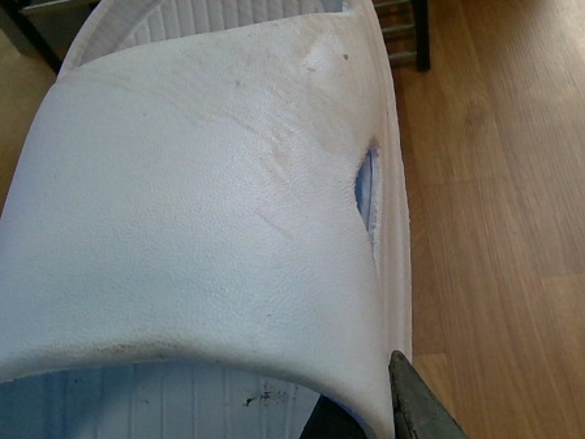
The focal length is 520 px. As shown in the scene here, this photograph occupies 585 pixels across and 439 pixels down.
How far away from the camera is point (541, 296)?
1.759 feet

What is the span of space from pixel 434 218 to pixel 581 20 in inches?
16.44

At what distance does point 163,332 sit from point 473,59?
78.8 centimetres

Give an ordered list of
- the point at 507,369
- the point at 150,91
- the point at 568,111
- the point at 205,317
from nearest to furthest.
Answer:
the point at 205,317, the point at 150,91, the point at 507,369, the point at 568,111

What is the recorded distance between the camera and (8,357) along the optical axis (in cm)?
7.4

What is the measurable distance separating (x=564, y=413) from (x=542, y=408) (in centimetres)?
2.0

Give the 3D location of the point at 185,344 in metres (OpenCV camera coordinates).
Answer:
(-0.014, 0.016, 0.067)

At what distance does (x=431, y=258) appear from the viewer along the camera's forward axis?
0.59m

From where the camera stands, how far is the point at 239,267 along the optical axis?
2.90 inches

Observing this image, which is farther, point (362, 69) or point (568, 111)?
point (568, 111)

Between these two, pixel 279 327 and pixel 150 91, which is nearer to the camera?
pixel 279 327

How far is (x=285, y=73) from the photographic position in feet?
0.32

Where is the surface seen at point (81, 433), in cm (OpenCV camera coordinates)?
(-5.1, 5.1, 12.5)

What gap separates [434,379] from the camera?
0.52 m

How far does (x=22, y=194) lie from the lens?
0.317ft

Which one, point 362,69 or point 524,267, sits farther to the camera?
point 524,267

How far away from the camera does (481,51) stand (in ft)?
2.51

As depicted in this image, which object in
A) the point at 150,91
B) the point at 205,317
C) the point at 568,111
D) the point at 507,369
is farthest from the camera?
the point at 568,111

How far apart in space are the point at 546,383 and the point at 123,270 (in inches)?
20.44

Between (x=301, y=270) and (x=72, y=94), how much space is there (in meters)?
0.06

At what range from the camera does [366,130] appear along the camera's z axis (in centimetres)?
10.1

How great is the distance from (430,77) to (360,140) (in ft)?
2.33

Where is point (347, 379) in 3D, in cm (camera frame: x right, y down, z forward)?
(0.8, 2.2, 7.1)
